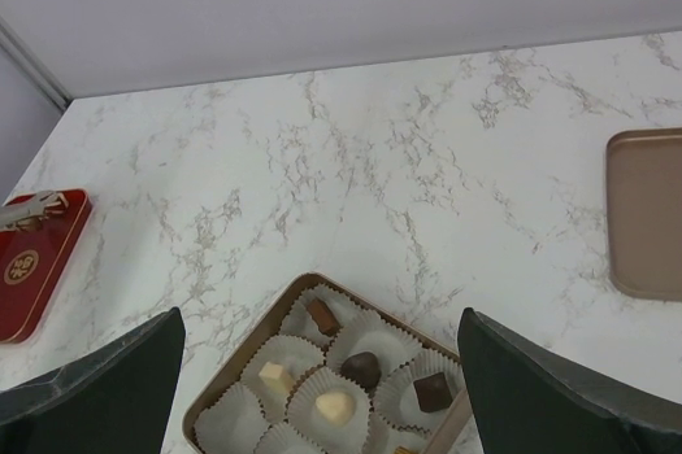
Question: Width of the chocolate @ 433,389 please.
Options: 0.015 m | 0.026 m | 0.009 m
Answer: 0.026 m

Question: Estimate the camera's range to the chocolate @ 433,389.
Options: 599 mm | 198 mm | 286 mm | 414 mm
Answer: 414 mm

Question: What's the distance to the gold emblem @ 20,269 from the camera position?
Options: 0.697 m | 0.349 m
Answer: 0.697 m

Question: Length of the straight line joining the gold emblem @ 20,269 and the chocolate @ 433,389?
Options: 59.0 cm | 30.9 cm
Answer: 59.0 cm

